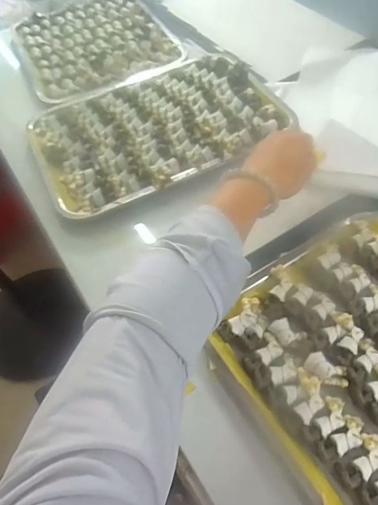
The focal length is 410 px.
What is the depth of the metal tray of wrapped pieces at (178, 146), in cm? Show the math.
Edges: (43, 175), (269, 89)
Actual span ~ 35.6 cm
Span in the image = sqrt((269 - 43)**2 + (175 - 89)**2) = 242 px
Depth = focal length * actual span / span in the image = 410 * 35.6 / 242 = 60.3 cm
